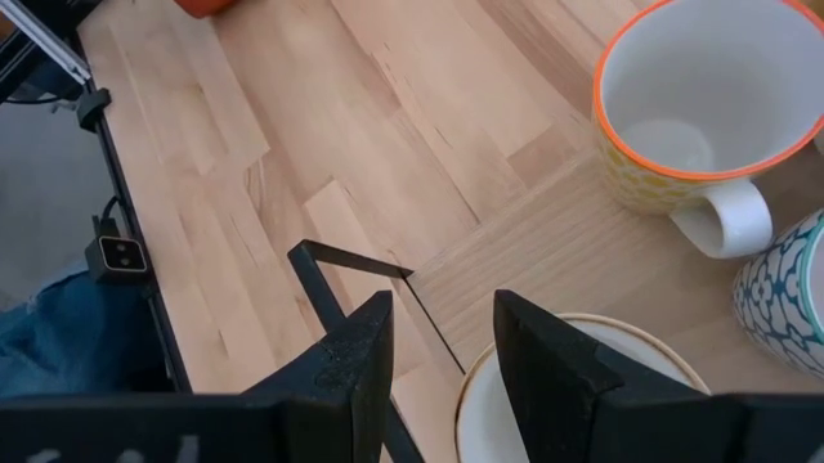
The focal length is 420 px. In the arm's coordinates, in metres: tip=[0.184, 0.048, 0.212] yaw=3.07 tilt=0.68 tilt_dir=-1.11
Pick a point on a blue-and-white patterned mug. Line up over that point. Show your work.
Blue-and-white patterned mug: at (786, 296)
Going straight down, the gripper lands at: (538, 319)
Error right in the image ≈ 0.104 m
Error up in the image ≈ 0.006 m
Image right, in the arm's axes = (cos(yaw), sin(yaw)) = (cos(3.07), sin(3.07)) = (-0.997, 0.072)
Image up, in the arm's axes = (-sin(yaw), cos(yaw)) = (-0.072, -0.997)
Move = error right × image right + error up × image up = 0.104 × (-0.997, 0.072) + 0.006 × (-0.072, -0.997) = (-0.104, 0.002) m
New position = tip + move = (0.184, 0.048) + (-0.104, 0.002) = (0.080, 0.050) m
Length of the move = √((-0.104)² + 0.002²) = 0.104 m
Lined up to begin with (within 0.02 m)? 0.104 ≥ 0.02, so no
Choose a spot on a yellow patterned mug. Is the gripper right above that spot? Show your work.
Yellow patterned mug: at (702, 108)
Going straight down, the gripper lands at: (538, 319)
Error right in the image ≈ 0.106 m
Error up in the image ≈ 0.118 m
Image right, in the arm's axes = (cos(yaw), sin(yaw)) = (cos(3.07), sin(3.07)) = (-0.997, 0.072)
Image up, in the arm's axes = (-sin(yaw), cos(yaw)) = (-0.072, -0.997)
Move = error right × image right + error up × image up = 0.106 × (-0.997, 0.072) + 0.118 × (-0.072, -0.997) = (-0.114, -0.110) m
New position = tip + move = (0.184, 0.048) + (-0.114, -0.110) = (0.070, -0.062) m
Length of the move = √((-0.114)² + (-0.110)²) = 0.158 m
Lined up (within 0.02 m)? 0.158 ≥ 0.02, so no
